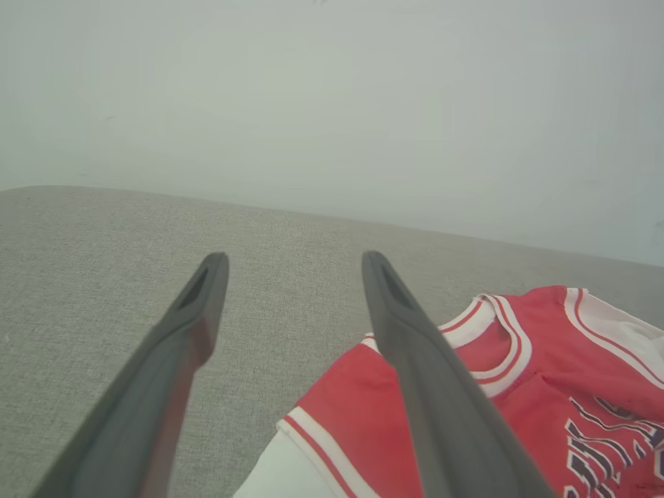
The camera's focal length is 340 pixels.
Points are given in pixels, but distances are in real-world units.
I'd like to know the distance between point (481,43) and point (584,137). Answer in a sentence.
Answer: The actual distance between point (481,43) and point (584,137) is close to 25.4 centimetres.
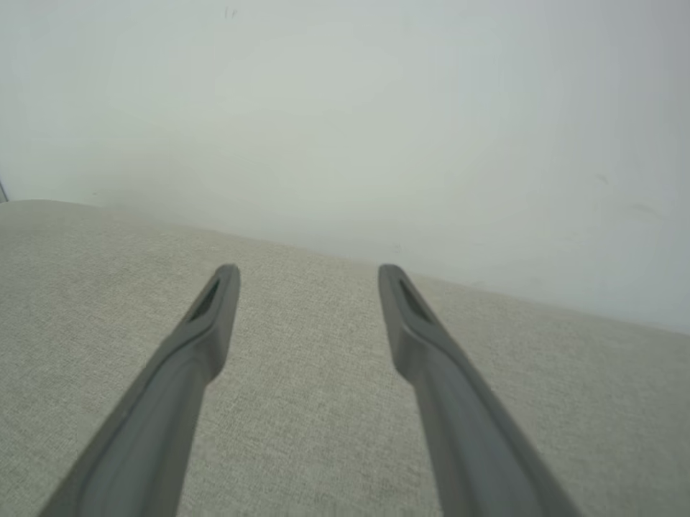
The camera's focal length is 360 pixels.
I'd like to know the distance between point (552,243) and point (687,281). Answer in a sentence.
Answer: The actual distance between point (552,243) and point (687,281) is close to 17.0 centimetres.
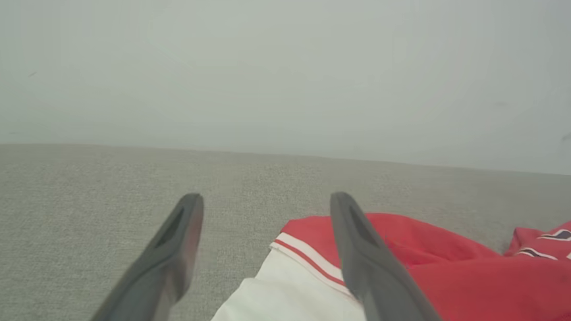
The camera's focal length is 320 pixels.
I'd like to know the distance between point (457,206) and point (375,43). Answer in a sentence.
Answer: The actual distance between point (457,206) and point (375,43) is close to 31.9 centimetres.
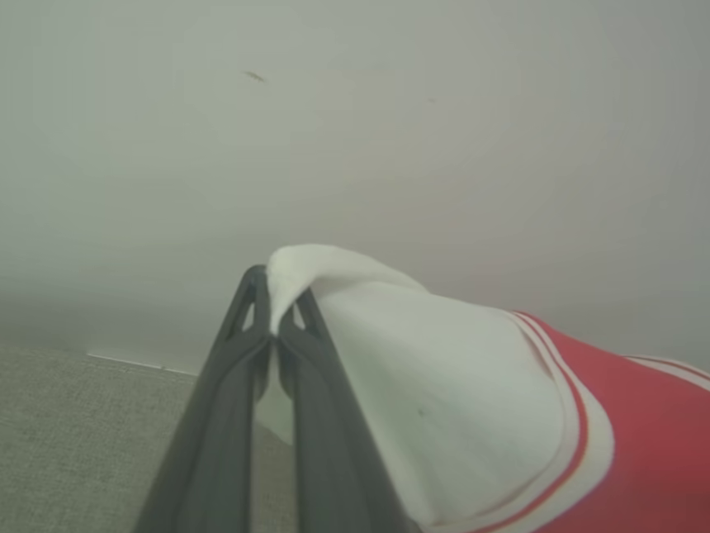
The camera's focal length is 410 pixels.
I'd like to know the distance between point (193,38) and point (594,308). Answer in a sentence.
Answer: The actual distance between point (193,38) and point (594,308) is close to 40.0 centimetres.
